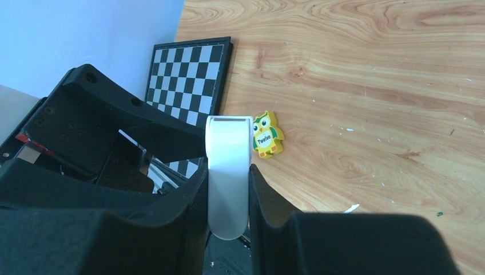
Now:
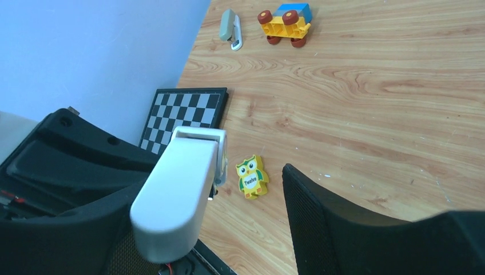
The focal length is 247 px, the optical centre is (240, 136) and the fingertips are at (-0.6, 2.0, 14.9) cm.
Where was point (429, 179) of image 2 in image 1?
[474, 128]
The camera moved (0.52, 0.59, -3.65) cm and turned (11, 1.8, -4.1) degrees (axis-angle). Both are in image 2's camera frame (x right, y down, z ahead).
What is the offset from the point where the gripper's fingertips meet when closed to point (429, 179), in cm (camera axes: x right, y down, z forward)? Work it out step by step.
In image 1: (474, 128)
Lens distortion: small
With the camera's turn undone = (474, 128) rotated by (-11, -1.8, 4.1) degrees = (462, 192)
Parallax in x = 462 - 429 = 33 px
Pixels from centre = 462 - 240 = 222 px
Depth = (focal length * move right - pixels from centre * move ahead) / parallax = (247 * 0.52 - 222 * (-3.65)) / 33 = (128.44 - (-810.3)) / 33 = 938.74 / 33 = 28.4 cm
Right of the camera: about 22.0 cm
Down from the camera: about 5.0 cm
From the fingertips = (right, down, depth) - fingertips = (22.0, 5.0, 28.4) - (-0.6, 2.0, 14.9) = (22.6, 3.0, 13.5) cm
Would closing now pinch that exact spot? no
